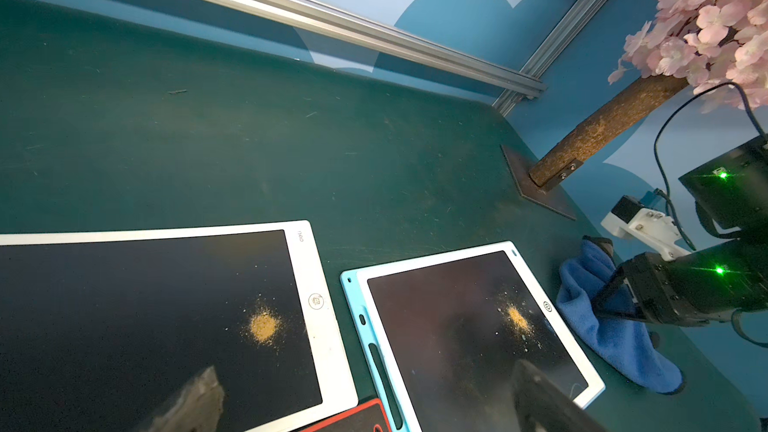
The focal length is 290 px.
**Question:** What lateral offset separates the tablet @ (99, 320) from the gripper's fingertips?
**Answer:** 16.1 centimetres left.

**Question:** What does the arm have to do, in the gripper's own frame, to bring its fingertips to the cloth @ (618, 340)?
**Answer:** 31.5 centimetres right / 21.3 centimetres down / 18.6 centimetres forward.

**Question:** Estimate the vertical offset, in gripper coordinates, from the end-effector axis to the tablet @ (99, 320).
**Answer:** 5.0 centimetres down.

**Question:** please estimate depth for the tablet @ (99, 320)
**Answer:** About 17.6 centimetres.

